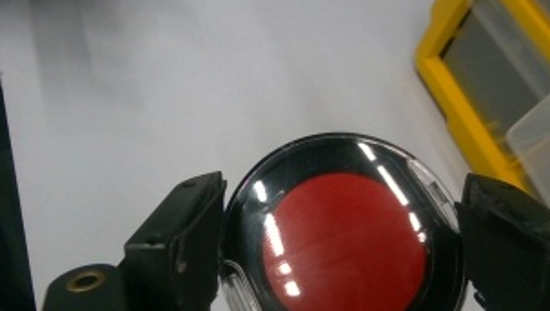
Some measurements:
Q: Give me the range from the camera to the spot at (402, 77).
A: About 373 millimetres.
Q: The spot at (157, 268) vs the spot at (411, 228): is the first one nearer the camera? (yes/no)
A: Yes.
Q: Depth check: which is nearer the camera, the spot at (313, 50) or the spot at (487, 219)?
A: The spot at (487, 219).
